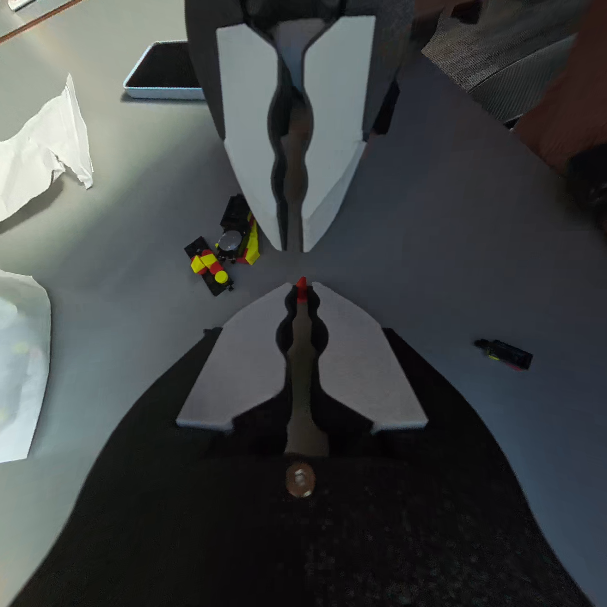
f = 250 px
Which is the closer of the two, the light blue case at (164, 70) or the spot at pixel (58, 495)?
The spot at pixel (58, 495)
For this image, is the grey table at (427, 262) less than 0.07 meters away from the camera?
Nope
How far away from the viewer does the spot at pixel (303, 370) sit?
0.146 meters
Please report the distance between the lens and the spot at pixel (572, 403).
0.118 meters
